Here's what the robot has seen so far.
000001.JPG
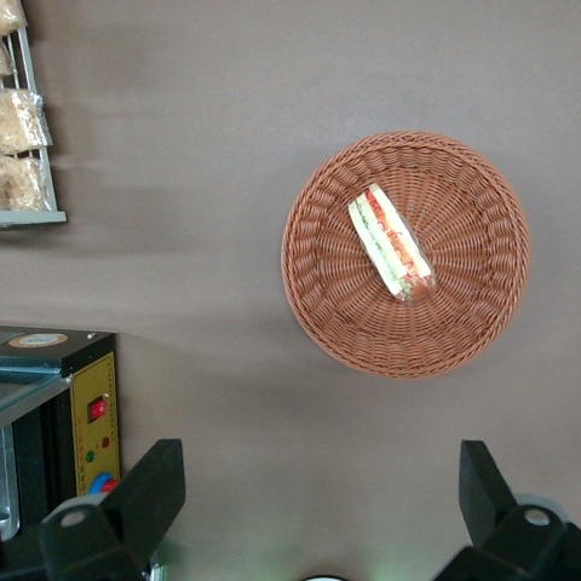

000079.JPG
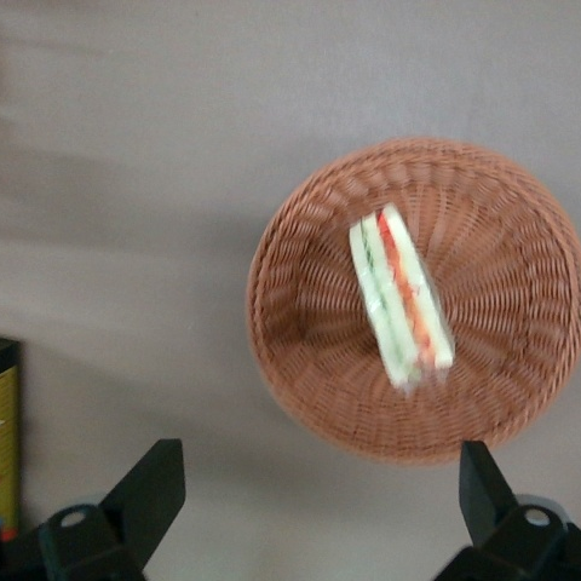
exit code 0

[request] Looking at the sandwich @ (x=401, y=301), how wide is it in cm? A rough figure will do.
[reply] 5
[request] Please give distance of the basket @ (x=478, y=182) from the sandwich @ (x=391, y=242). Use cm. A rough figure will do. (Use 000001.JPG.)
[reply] 14
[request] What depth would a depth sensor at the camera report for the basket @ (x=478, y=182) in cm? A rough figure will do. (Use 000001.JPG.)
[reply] 55
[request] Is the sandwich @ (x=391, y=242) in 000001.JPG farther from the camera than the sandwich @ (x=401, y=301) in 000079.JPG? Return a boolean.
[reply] True
